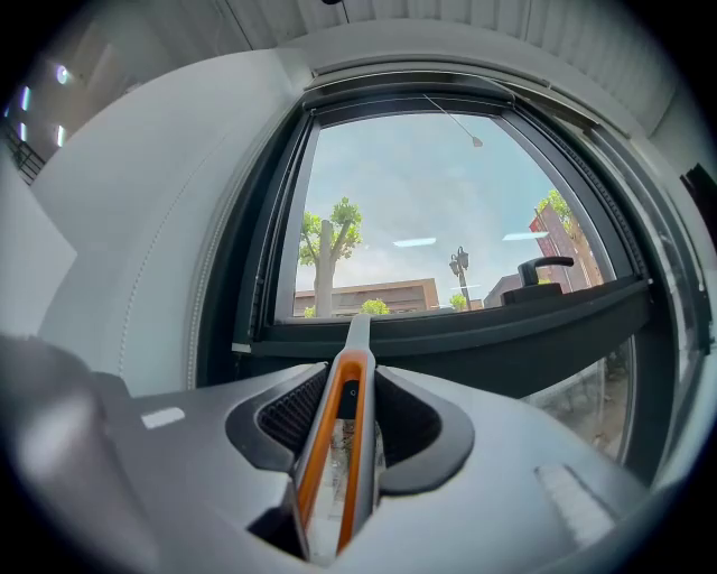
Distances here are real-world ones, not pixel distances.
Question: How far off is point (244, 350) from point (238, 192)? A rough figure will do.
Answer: 26 centimetres

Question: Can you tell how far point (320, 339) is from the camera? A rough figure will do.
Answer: 19 centimetres

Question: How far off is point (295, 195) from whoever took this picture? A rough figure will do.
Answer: 31 centimetres

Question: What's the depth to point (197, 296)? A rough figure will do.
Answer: 17 centimetres

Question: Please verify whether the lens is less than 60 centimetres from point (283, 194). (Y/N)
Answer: Y

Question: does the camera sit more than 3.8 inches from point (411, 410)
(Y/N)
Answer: N

